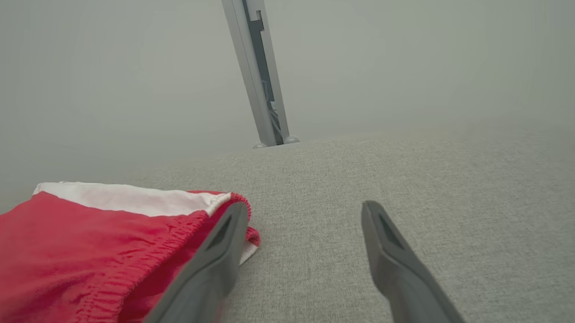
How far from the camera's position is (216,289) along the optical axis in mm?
76

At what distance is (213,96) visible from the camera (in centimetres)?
63.4

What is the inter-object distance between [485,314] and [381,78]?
21.94 inches

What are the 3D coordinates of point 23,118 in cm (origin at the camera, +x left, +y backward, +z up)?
(59.0, -65.0, 9.5)

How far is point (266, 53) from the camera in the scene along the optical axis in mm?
604

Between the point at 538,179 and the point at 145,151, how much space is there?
72.1cm

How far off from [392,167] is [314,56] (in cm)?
40.2

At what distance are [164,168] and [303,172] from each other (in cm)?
18.1

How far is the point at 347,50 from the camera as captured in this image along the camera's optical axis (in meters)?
0.59

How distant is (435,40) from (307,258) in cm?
57.6

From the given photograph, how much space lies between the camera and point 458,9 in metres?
0.55

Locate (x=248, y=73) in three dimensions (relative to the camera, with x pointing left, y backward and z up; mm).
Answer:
(83, -617, 183)

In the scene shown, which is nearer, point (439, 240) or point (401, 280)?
point (401, 280)

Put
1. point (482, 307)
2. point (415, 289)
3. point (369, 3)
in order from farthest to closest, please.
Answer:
1. point (369, 3)
2. point (482, 307)
3. point (415, 289)

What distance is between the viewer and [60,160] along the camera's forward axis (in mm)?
698

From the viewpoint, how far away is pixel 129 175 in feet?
1.18

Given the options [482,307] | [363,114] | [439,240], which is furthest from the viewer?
[363,114]

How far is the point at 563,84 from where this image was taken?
0.60 metres

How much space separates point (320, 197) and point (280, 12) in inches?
17.97

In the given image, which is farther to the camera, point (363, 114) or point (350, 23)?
point (363, 114)

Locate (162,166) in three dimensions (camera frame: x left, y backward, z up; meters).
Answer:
(0.157, -0.364, -0.007)

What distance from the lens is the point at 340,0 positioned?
21.80 inches

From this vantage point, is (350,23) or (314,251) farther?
(350,23)
